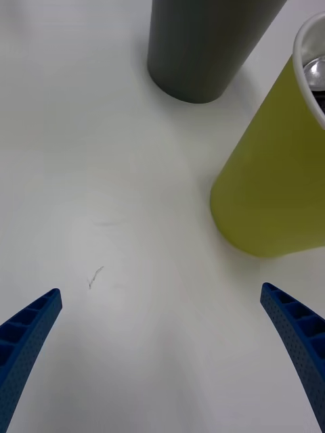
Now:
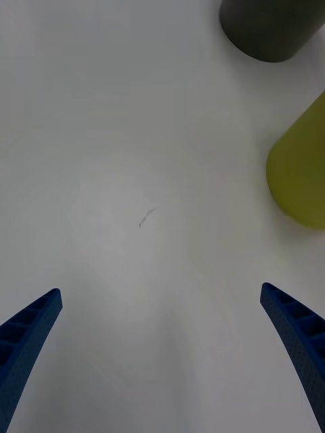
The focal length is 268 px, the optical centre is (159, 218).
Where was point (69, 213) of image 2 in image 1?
[13, 287]
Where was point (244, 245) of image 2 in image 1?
[198, 285]
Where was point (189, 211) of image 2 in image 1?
[138, 262]
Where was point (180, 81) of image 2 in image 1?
[115, 133]
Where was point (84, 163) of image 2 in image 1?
[24, 232]
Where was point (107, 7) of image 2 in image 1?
[35, 73]
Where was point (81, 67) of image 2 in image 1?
[13, 135]
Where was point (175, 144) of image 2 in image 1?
[116, 197]
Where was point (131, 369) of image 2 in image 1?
out of view
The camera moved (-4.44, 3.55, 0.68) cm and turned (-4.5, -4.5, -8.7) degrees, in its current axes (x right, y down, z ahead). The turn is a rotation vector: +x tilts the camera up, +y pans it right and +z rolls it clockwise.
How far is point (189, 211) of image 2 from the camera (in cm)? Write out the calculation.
Match in image 1: (138, 262)
Lens distortion: small
Corrected for the turn = (138, 262) rotated by (4.5, 4.5, 8.7) degrees = (154, 239)
Parallax in x = 154 - 189 = -35 px
Pixels from centre = 154 - 159 = -5 px
Depth = (focal length · move right - pixels from centre · move ahead) / parallax = (268 · (-4.44) - (-5) · 0.68) / (-35) = (-1189.92 - (-3.4)) / (-35) = -1186.52 / (-35) = 33.9 cm
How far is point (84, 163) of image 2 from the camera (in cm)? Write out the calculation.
Match in image 1: (24, 232)
Lens distortion: small
Corrected for the turn = (24, 232) rotated by (4.5, 4.5, 8.7) degrees = (50, 193)
Parallax in x = 50 - 84 = -34 px
Pixels from centre = 50 - 159 = -109 px
Depth = (focal length · move right - pixels from centre · move ahead) / parallax = (268 · (-4.44) - (-109) · 0.68) / (-34) = (-1189.92 - (-74.12)) / (-34) = -1115.8 / (-34) = 32.8 cm
